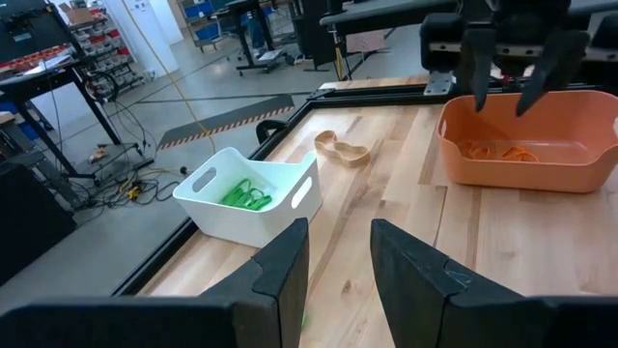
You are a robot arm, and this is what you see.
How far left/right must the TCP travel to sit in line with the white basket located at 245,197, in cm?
left 12.5 centimeters
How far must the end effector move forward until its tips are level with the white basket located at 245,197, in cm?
39.6 centimeters
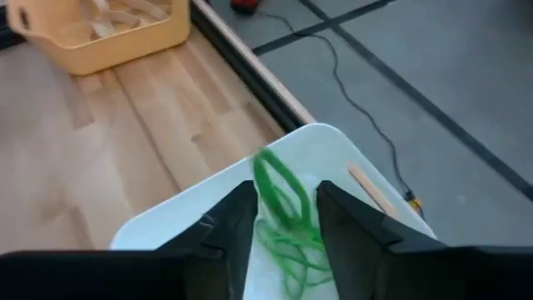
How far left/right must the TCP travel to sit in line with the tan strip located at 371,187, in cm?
right 7.6 centimeters
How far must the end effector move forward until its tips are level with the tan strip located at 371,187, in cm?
10.0 centimeters
